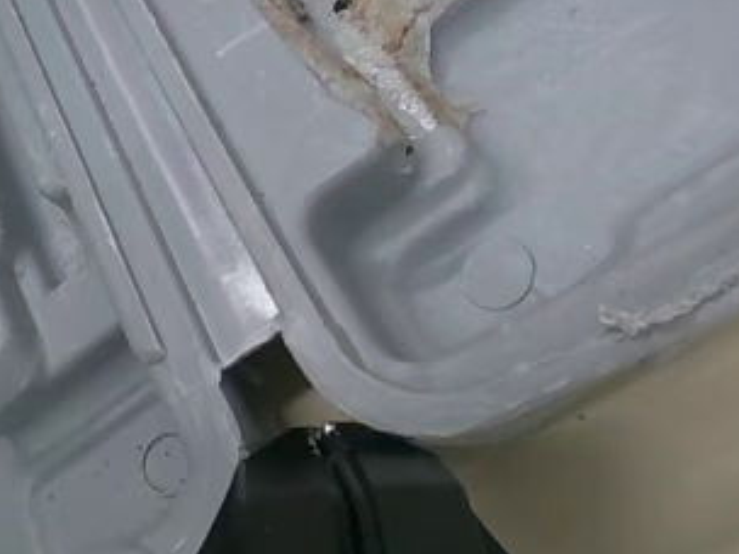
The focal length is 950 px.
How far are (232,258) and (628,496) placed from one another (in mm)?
48

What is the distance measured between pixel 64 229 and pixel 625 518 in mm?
81

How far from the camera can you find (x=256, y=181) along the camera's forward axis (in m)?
0.108

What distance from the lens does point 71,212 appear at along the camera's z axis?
0.128 meters

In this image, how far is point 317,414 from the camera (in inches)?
4.07

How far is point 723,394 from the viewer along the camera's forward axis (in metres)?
0.102

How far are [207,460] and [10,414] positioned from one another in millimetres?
41

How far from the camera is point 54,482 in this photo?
4.61 inches

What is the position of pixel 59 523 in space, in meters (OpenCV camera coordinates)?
(-0.039, 0.031, 0.115)

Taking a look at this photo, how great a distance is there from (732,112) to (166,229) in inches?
2.38

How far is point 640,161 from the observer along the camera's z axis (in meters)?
0.106

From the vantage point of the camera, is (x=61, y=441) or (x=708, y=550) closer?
(x=708, y=550)

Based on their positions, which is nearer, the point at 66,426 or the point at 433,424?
the point at 433,424

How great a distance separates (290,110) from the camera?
111 millimetres

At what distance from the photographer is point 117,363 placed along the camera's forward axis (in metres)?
0.119

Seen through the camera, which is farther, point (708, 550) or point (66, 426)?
point (66, 426)

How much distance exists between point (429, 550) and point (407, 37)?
7.0 centimetres

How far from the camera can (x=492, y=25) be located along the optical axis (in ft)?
0.388

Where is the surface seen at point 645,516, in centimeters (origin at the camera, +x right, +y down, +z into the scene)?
(2.8, 2.5, 10.0)

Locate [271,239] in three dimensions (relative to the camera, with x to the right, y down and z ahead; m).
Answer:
(-0.011, -0.004, 0.103)

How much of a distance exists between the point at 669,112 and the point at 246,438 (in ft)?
0.182
